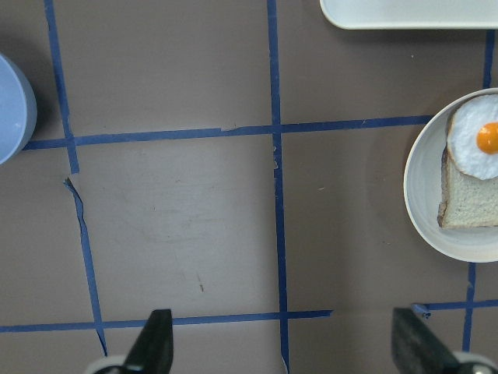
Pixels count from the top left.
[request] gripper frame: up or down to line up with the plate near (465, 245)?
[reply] Down.
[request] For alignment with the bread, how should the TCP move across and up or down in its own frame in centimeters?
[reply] 24 cm to the right; 1 cm up.
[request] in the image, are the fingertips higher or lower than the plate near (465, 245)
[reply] Lower.
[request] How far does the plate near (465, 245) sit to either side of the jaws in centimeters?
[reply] 25 cm to the right.
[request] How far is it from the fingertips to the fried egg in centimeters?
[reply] 35 cm.
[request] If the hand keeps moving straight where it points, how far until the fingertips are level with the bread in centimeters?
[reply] 26 cm.
